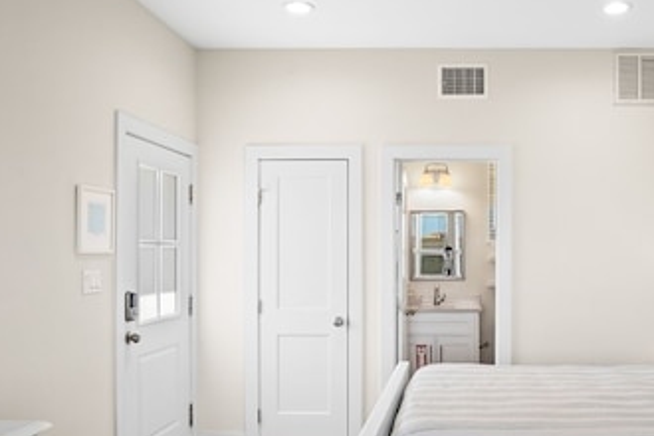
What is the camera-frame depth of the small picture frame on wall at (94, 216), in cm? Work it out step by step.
Opposite edges: (94, 187), (93, 255)
True size across the line of sight: about 32.8 cm
Apparent size = sqrt((94 - 93)^2 + (255 - 187)^2) = 68 px
Focal length: about 640 px
Depth = focal length * true size / apparent size = 640 * 32.8 / 68 = 308.7 cm
